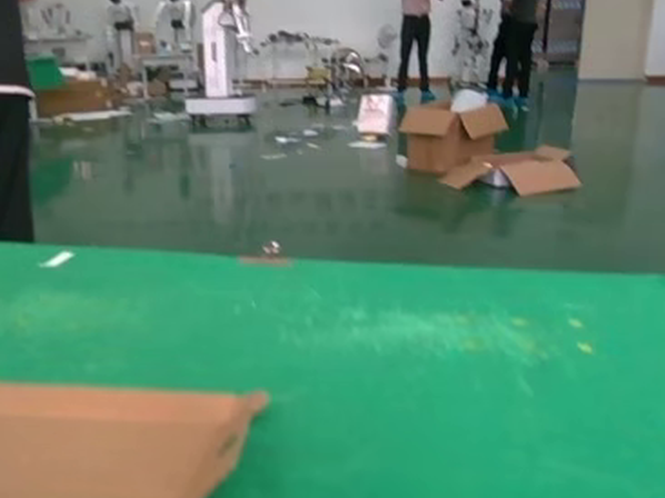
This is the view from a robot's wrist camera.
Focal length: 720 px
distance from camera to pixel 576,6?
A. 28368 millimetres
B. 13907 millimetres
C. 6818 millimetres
C. 6818 millimetres
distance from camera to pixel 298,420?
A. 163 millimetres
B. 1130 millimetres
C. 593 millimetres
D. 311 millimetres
C. 593 millimetres
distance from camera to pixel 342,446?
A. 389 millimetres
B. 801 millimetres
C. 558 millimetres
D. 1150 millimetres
C. 558 millimetres
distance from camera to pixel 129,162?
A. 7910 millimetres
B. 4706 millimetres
B. 4706 millimetres
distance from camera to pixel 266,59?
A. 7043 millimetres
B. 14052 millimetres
A. 7043 millimetres
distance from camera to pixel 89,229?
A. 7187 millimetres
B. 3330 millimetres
B. 3330 millimetres
